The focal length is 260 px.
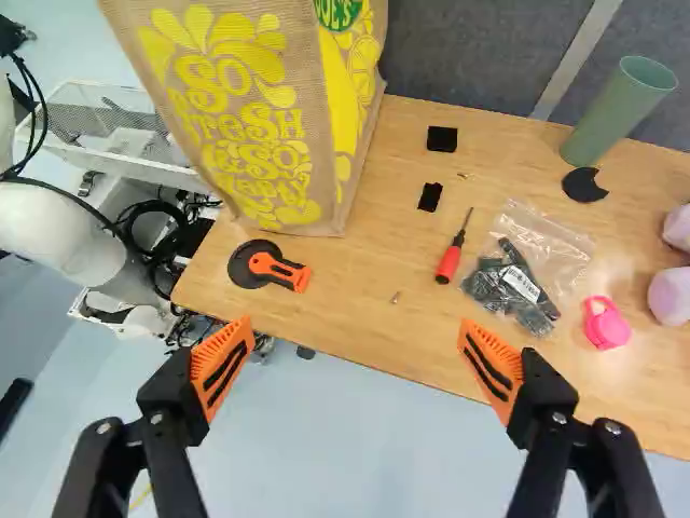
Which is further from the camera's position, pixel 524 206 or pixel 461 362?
pixel 524 206

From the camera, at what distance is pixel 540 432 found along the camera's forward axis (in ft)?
0.328

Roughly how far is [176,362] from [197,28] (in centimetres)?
27.3

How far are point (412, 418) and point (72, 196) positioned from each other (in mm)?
1051

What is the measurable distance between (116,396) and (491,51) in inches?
60.76

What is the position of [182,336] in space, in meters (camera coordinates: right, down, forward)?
(-0.449, 0.173, 0.669)

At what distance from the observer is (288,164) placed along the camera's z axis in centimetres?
32.4

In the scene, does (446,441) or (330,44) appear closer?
(330,44)

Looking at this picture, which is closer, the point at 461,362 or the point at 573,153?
the point at 461,362

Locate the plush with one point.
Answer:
(671,295)

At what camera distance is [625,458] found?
0.088 metres

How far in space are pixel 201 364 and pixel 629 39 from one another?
800 millimetres

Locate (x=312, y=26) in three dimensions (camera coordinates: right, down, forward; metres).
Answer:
(-0.037, -0.209, 0.218)

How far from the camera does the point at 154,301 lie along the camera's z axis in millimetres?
623

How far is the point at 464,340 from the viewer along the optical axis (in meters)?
0.172

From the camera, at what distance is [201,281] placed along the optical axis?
0.422m

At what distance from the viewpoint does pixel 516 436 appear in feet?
0.385

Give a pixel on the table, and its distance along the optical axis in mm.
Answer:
[356, 308], 396 mm

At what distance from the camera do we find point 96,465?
8.7 cm
